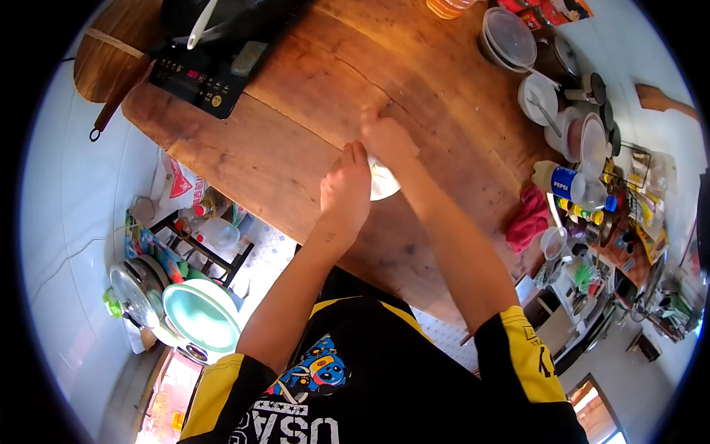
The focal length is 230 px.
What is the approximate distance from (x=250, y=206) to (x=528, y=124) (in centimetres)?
68.0

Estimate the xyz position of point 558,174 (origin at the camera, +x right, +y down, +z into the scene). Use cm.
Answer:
(43.3, -12.0, 37.6)

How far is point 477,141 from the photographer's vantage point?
0.433 metres

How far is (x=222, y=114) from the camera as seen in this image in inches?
12.83

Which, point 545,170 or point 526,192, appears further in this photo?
point 526,192

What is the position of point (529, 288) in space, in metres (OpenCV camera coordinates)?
(0.567, 0.220, 0.637)

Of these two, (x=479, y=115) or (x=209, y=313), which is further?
(x=209, y=313)

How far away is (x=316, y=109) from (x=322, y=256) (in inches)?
10.97

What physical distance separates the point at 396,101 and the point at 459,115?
0.137 metres

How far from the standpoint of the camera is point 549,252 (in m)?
0.593

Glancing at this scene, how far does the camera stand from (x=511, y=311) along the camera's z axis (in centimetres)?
19.9

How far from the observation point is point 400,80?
14.61 inches

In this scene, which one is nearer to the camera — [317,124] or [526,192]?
[317,124]

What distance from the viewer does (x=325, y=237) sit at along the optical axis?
11.70 inches

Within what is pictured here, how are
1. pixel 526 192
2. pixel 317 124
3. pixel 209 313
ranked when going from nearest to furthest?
pixel 317 124 → pixel 526 192 → pixel 209 313

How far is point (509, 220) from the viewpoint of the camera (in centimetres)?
52.1

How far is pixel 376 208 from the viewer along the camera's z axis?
48.4cm

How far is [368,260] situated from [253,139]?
361 mm

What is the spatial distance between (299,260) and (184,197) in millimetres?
746

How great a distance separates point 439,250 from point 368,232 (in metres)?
0.253

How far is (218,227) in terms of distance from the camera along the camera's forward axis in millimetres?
845

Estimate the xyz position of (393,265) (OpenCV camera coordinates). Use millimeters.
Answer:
(58, 91, 534)

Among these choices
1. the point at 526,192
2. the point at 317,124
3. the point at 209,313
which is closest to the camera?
the point at 317,124
